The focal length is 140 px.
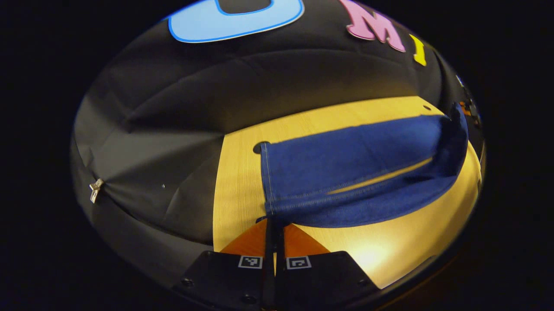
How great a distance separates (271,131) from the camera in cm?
52.1

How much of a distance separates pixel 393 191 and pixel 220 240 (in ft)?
1.49

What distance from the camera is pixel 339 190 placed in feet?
0.98

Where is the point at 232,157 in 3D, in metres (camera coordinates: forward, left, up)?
(0.485, 0.173, 0.004)

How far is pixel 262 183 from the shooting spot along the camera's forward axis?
1.227ft

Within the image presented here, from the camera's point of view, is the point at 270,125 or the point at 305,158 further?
the point at 270,125

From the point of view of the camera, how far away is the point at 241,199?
13.90 inches

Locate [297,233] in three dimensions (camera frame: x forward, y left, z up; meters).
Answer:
(0.110, -0.016, -0.077)

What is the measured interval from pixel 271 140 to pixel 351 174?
11.64 inches

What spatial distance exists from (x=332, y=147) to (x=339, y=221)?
0.24 m

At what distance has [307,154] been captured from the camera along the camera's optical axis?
1.317 feet

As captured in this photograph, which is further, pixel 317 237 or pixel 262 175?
pixel 262 175

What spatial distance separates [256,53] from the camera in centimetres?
25.3

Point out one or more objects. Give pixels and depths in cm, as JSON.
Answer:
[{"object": "tabletop", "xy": [259, 147], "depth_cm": 47.7}, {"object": "wooden table", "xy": [238, 181], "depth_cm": 40.2}]

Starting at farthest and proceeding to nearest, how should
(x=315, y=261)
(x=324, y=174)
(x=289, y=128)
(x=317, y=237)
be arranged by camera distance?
1. (x=289, y=128)
2. (x=324, y=174)
3. (x=317, y=237)
4. (x=315, y=261)

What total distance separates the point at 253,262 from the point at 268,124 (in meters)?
0.55

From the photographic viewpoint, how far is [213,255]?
0.06 meters

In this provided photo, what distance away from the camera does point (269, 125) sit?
0.55 m
